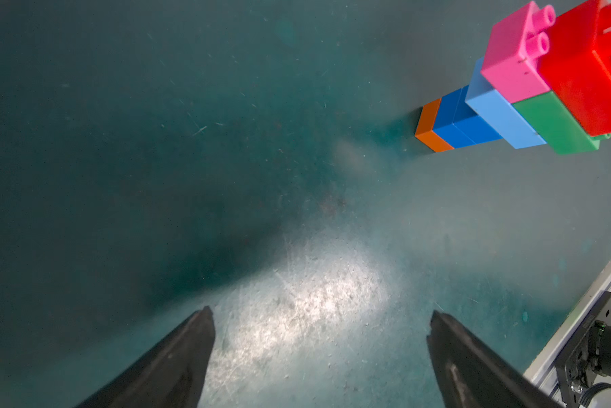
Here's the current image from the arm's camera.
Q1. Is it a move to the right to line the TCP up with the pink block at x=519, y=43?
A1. Yes.

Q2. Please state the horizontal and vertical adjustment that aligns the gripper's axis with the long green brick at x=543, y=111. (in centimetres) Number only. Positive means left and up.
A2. (-11.7, 7.2)

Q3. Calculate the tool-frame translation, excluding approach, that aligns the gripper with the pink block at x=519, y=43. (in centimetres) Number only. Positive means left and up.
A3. (-9.0, 10.0)

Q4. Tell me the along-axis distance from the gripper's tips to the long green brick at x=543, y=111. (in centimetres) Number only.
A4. 6.5

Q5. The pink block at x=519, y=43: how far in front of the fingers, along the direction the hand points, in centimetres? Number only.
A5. 6.1

